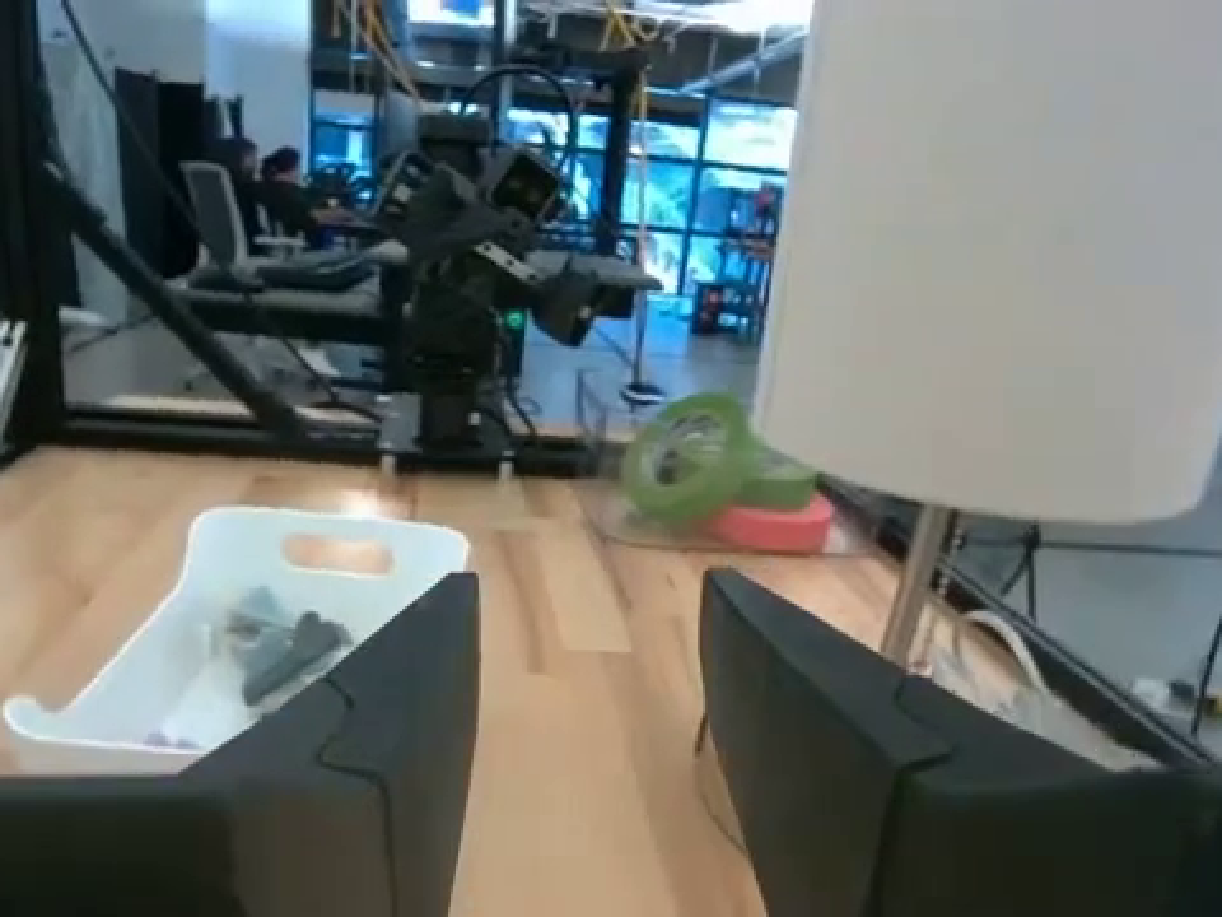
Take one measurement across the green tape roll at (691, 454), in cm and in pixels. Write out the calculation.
Actual size ≈ 9.7 cm
Edge pixels: (664, 410), (714, 511)
Apparent size = √((714 - 664)² + (511 - 410)²) = 113 px
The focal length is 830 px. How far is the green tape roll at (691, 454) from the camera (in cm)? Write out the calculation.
Distance from the camera = focal length × actual size / apparent size = 830 × 9.7 / 113 = 71.2 cm
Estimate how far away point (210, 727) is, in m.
0.376
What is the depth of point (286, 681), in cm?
40.8
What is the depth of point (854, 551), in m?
0.668
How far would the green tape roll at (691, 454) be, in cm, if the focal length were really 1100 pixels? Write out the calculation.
Distance from the camera = focal length × actual size / apparent size = 1100 × 9.7 / 113 = 94.4 cm
